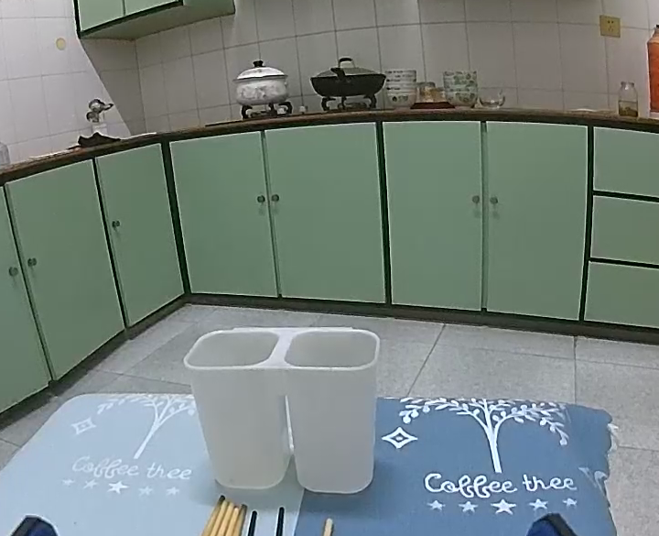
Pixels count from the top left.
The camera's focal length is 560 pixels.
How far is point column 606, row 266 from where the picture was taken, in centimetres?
around 178.9 centimetres
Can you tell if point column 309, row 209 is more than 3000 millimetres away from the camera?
no
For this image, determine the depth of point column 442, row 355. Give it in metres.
around 1.824 metres
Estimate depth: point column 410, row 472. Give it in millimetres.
around 465 millimetres
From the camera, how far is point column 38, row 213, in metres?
around 1.671 metres
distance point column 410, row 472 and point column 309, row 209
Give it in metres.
around 1.755 metres
